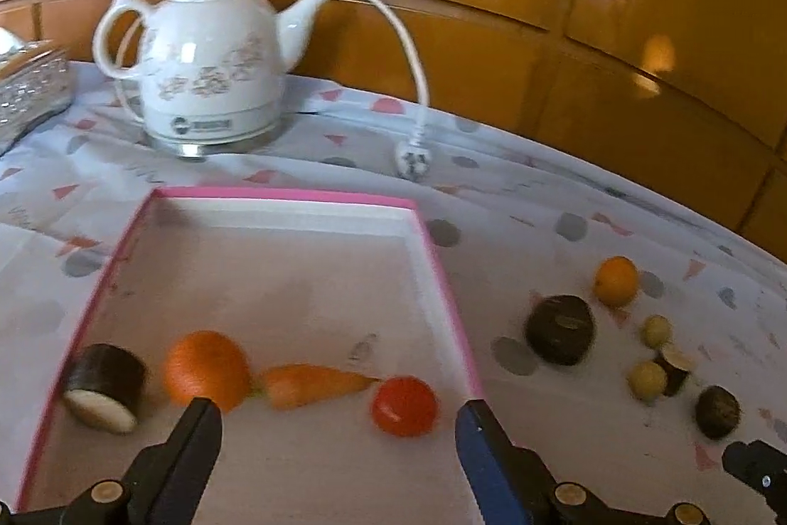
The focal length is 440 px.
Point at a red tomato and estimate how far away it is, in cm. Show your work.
Pixel: (405, 407)
Endpoints: (404, 376), (404, 436)
Apparent size = 436 - 376 = 60 px
True size ≈ 2.7 cm
Depth = focal length · true size / apparent size = 440 · 2.7 / 60 = 19.8 cm
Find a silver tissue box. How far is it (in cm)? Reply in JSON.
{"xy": [22, 86], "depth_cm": 37.6}
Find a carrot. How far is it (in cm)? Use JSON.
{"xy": [295, 384], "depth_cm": 19.0}
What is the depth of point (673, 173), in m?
0.435
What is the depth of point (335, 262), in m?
0.285
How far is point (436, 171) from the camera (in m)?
0.413
